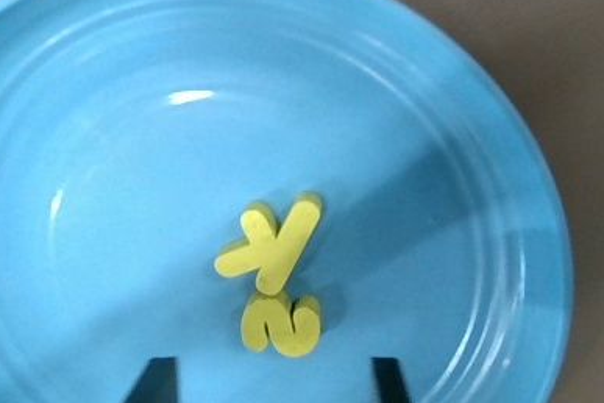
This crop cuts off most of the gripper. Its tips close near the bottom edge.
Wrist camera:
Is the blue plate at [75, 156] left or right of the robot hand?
Left
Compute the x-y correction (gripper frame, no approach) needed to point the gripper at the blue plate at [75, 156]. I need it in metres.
Left: 0.059 metres, then up: 0.062 metres
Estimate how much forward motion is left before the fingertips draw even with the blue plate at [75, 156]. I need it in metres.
Approximately 0.018 metres
